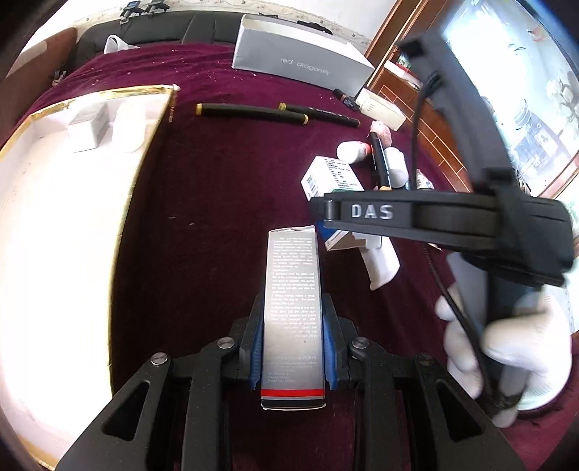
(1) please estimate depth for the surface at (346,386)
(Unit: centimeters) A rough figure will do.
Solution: 6
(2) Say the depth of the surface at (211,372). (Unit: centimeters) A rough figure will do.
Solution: 6
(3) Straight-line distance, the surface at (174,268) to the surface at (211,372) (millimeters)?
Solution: 85
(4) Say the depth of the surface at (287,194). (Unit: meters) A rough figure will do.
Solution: 0.19
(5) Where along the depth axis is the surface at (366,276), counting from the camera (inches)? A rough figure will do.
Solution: 7
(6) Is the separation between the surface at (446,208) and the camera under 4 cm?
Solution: No.
